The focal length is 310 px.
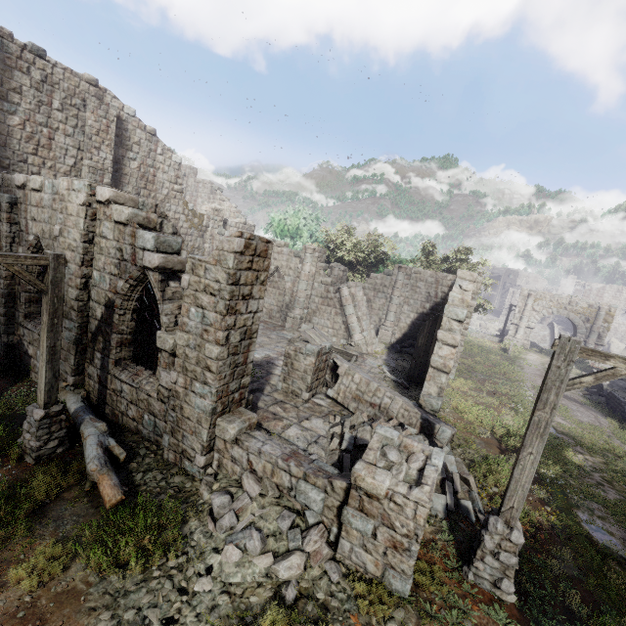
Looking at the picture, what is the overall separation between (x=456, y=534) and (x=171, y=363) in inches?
305

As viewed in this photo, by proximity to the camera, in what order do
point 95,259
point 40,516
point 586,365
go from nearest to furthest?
point 40,516 → point 95,259 → point 586,365

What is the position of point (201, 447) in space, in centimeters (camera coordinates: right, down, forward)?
(-255, 309, 718)

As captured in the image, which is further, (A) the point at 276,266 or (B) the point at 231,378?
(A) the point at 276,266

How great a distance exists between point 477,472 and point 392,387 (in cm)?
602

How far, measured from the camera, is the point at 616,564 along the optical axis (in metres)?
6.75

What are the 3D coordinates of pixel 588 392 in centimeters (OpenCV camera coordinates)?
(1676, 485, 1905)

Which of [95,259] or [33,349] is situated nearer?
[95,259]

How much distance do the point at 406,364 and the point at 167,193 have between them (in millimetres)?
19634

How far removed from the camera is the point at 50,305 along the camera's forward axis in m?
6.77

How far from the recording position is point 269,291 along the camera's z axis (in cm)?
2384

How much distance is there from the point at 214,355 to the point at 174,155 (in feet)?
65.8

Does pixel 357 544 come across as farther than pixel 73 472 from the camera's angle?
No

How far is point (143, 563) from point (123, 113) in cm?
2176

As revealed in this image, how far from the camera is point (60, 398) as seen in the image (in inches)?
385

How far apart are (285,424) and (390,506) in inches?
201

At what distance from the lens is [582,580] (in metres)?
6.34

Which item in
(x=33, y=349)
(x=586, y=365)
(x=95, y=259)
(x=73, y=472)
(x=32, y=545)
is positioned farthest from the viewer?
(x=586, y=365)

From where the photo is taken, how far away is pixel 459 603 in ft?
17.4

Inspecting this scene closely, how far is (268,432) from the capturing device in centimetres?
923

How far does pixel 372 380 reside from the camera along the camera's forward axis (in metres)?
11.8

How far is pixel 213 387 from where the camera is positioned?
22.7 feet

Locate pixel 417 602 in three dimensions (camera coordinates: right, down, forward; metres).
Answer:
(1.76, 4.89, 5.30)
